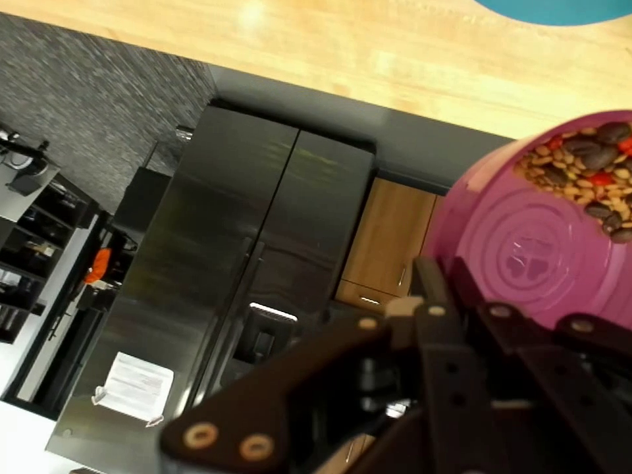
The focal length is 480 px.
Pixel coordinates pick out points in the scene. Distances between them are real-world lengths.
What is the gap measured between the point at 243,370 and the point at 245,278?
0.406m

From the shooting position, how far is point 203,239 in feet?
7.601

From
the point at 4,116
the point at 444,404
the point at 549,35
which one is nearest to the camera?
the point at 444,404

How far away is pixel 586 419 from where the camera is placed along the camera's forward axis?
0.255ft

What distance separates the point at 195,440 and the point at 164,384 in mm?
2204

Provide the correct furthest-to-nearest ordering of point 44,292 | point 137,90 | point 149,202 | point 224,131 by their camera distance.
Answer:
point 44,292 > point 149,202 > point 137,90 > point 224,131

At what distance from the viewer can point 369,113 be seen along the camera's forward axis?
2.208 m

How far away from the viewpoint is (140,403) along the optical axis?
2100 millimetres

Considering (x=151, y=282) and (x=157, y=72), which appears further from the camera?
(x=157, y=72)

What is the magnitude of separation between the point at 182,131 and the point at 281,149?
3.546 ft

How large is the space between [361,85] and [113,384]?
2.085m

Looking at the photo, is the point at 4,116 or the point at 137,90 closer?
the point at 137,90

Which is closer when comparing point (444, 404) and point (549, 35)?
point (444, 404)

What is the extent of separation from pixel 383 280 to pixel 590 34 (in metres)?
2.284

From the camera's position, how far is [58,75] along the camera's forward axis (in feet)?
10.335

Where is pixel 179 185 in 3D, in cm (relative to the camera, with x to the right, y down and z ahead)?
(-66.6, -25.4, 243.5)

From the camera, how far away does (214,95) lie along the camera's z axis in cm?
261.0

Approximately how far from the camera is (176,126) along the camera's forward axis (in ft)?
10.549

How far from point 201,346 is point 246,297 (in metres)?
0.281

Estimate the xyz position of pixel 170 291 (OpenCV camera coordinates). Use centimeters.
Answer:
(-65.3, 24.8, 224.0)

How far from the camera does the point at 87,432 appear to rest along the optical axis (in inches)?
82.65

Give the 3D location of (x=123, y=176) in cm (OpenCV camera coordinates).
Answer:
(-181.8, -57.9, 475.2)

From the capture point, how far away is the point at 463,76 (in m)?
0.350
